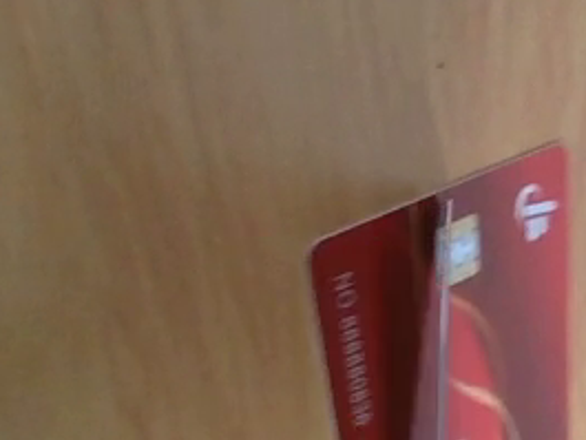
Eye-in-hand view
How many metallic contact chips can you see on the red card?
Just one.
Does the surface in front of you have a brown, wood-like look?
Yes, it does.
I want to know how far point <545, 310> is from the camera. Give it in inches.
about 6.1 in
What's the range from the camera to the red plastic card seen at <443, 388>, in inches?
about 5.6 in
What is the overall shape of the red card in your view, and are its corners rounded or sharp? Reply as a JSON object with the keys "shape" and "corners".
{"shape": "rectangle", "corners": "rounded"}
